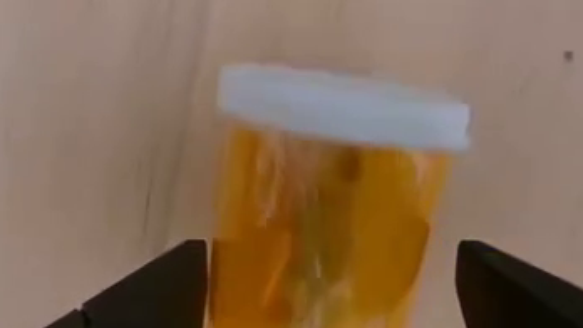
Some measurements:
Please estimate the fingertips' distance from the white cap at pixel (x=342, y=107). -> roughly 1.3 inches
